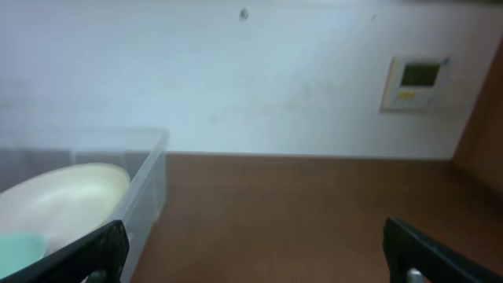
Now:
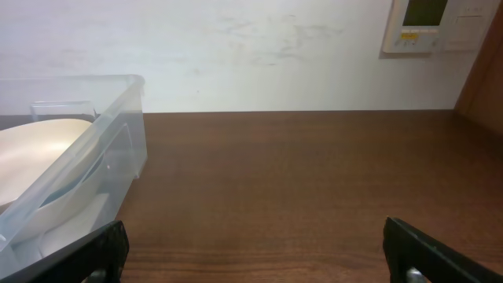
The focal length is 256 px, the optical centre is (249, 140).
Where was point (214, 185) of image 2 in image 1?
[225, 231]
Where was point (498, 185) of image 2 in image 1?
[489, 244]
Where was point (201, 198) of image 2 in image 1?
[214, 243]
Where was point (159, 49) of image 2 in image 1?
[181, 99]
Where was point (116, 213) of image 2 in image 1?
[140, 254]
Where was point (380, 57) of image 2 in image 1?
[381, 112]
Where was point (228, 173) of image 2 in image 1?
[238, 218]
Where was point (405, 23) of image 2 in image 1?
[402, 84]
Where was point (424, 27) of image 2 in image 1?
[420, 88]
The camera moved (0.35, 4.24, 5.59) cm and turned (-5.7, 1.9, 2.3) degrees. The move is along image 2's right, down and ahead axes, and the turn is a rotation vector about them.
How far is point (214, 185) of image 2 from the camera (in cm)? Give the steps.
Match in image 1: (225, 231)
Lens distortion: small
Without the rotation = (225, 231) rotated by (5.7, -1.9, -2.3) degrees = (220, 204)
Parallax in y = 204 - 185 = 19 px
Pixels from centre = 204 - 140 = 64 px
Depth = (focal length × move down - pixels from centre × move ahead) / parallax = (256 × 4.24 - 64 × 5.59) / 19 = (1085.44 - 357.76) / 19 = 727.68 / 19 = 38.3 cm
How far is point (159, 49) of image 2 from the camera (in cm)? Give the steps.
Match in image 1: (181, 99)
Lens distortion: small
Without the rotation = (181, 99) rotated by (5.7, -1.9, -2.3) degrees = (168, 75)
Parallax in y = 75 - 49 = 26 px
Pixels from centre = 75 - 140 = -65 px
Depth = (focal length × move down - pixels from centre × move ahead) / parallax = (256 × 4.24 - (-65) × 5.59) / 26 = (1085.44 - (-363.35)) / 26 = 1448.79 / 26 = 55.7 cm
